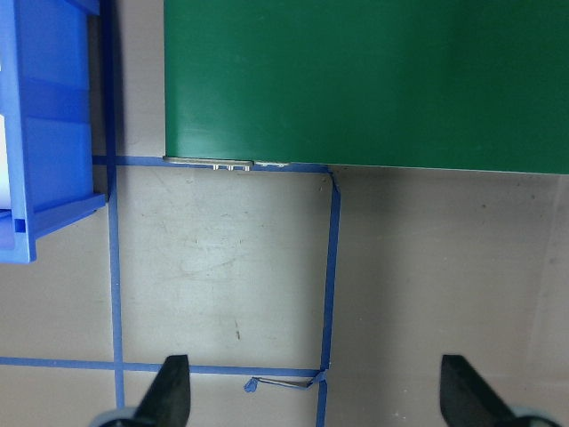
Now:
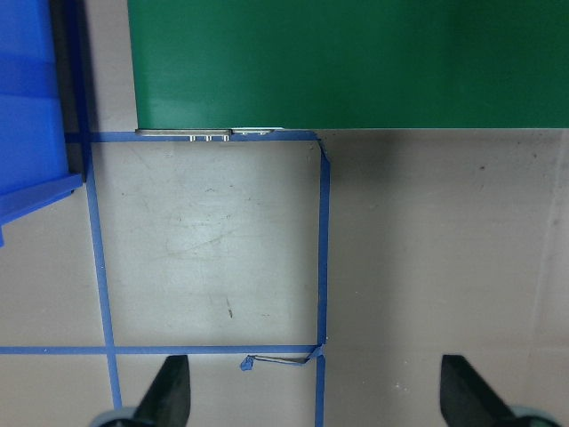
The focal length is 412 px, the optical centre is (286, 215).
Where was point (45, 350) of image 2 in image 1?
[55, 363]
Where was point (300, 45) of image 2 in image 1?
[320, 88]
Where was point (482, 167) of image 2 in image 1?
[483, 206]
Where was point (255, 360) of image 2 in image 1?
[259, 382]
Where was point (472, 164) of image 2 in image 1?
[474, 202]
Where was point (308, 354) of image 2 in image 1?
[310, 378]
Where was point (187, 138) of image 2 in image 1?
[210, 166]
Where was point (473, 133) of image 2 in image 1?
[476, 173]
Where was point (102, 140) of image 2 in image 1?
[128, 163]
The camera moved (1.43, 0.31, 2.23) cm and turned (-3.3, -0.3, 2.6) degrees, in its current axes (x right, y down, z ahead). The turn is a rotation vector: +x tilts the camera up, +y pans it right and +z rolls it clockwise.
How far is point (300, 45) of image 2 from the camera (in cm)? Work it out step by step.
Same point in image 1: (320, 88)
Lens distortion: small
Without the rotation = (320, 88) rotated by (3.3, 0.3, -2.6) degrees = (316, 60)
Parallax in x = 316 - 300 = 16 px
Pixels from centre = 316 - 286 = 30 px
Depth = (focal length * move right - pixels from centre * move ahead) / parallax = (412 * 1.43 - 30 * 2.23) / 16 = (589.16 - 66.9) / 16 = 522.26 / 16 = 32.6 cm
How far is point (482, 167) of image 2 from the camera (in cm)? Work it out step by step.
Same point in image 1: (483, 206)
Lens distortion: small
Without the rotation = (483, 206) rotated by (3.3, 0.3, -2.6) degrees = (485, 173)
Parallax in y = 173 - 167 = 6 px, too small to triangulate
Estimated depth ≈ 42.0 cm
